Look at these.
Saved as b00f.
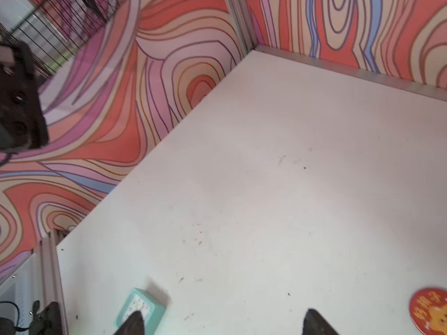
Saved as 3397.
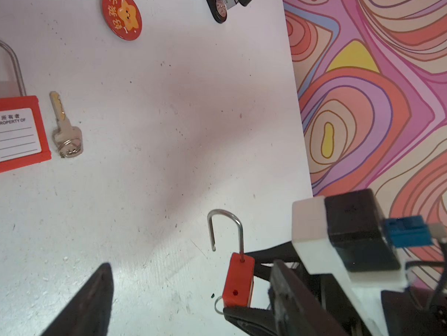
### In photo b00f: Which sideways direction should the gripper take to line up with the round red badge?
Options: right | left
right

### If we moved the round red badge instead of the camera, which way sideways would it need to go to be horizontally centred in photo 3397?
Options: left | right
right

